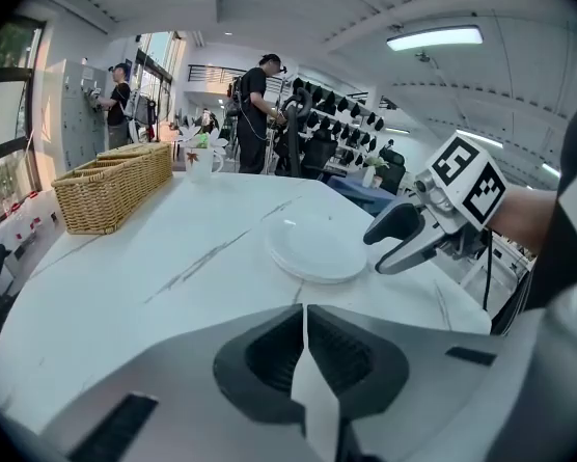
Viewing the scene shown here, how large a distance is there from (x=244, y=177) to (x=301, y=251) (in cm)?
38.9

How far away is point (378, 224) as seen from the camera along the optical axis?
0.233m

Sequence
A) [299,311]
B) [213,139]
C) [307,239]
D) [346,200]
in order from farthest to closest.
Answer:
[346,200] → [213,139] → [307,239] → [299,311]

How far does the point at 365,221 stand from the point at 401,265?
0.739ft

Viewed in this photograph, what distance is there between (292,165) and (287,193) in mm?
392

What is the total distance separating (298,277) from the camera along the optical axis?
0.622 ft

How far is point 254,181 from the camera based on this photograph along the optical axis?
48.5 cm

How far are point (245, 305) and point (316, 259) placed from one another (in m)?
0.115

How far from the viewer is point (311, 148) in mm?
2006

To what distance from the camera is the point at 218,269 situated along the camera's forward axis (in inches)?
7.07

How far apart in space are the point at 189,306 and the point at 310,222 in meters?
0.240

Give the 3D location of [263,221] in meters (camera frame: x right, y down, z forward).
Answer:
(-0.047, -0.017, 0.288)

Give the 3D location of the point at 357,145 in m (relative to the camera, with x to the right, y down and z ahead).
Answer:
(1.381, -1.740, 2.745)

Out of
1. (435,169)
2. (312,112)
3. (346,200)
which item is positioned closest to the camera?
(435,169)

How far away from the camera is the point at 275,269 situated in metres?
0.196

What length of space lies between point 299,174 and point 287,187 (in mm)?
331

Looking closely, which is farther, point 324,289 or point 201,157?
point 201,157

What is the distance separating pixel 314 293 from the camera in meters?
0.173

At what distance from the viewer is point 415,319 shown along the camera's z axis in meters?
0.148

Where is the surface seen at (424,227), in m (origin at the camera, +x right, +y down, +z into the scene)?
(0.170, -0.003, 0.155)

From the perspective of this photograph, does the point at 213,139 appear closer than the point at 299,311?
No

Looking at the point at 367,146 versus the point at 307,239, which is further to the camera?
the point at 367,146

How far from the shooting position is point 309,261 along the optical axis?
0.214 metres
